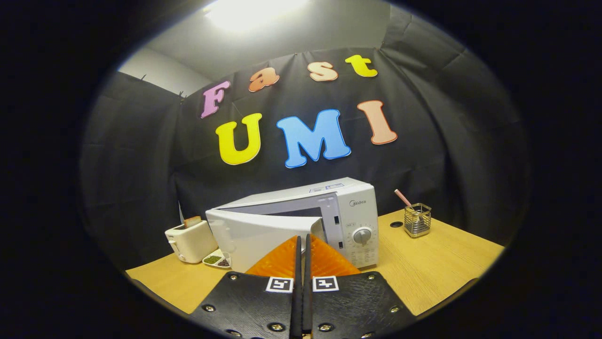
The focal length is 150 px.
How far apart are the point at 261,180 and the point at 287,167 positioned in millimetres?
162

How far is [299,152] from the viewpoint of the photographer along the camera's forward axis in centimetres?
75.4

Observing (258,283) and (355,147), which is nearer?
(258,283)

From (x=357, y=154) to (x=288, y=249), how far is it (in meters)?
0.672

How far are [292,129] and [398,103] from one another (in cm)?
61.3

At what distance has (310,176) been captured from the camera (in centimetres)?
74.6

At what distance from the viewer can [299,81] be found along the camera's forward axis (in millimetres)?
753

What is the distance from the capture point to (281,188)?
772 millimetres

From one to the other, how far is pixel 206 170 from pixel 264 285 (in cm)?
97.8

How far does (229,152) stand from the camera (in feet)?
2.674

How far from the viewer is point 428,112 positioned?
0.563 meters

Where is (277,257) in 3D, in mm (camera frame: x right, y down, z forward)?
(-21, 71, 99)

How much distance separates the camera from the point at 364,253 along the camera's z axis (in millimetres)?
284

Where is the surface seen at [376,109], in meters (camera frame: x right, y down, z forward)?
(0.373, -0.398, 0.680)

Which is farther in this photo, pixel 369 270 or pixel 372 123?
pixel 372 123

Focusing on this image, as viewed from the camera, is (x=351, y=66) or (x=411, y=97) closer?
(x=411, y=97)

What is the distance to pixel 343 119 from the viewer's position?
0.713 meters
